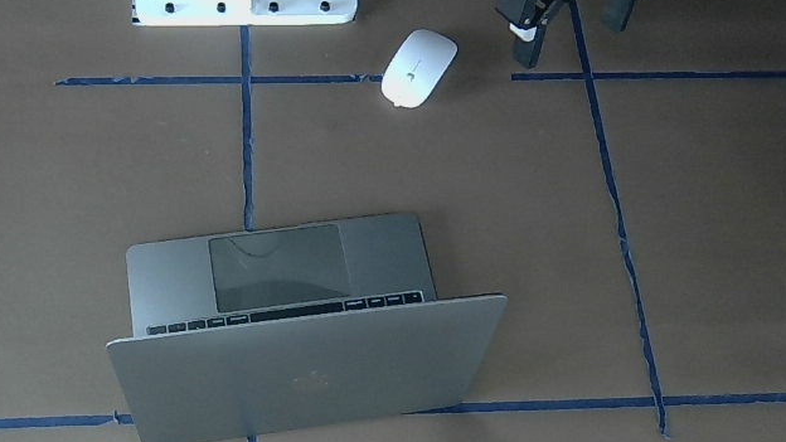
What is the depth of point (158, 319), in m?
0.86
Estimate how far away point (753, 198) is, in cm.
96.4
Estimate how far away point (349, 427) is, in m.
0.84
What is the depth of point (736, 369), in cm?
87.8
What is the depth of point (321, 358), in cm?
69.6
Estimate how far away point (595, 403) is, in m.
0.85
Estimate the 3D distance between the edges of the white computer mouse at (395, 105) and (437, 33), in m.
0.11
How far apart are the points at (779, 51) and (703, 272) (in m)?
0.34
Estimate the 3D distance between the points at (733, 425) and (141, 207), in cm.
63.8
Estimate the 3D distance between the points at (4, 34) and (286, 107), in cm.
34.4
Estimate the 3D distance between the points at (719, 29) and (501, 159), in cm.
34.9
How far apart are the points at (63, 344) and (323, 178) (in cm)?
32.6
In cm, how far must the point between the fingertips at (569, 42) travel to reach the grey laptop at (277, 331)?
31.8
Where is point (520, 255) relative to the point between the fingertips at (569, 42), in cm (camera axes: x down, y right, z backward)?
14.9, 2.2, -25.0
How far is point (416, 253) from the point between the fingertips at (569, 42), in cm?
29.4
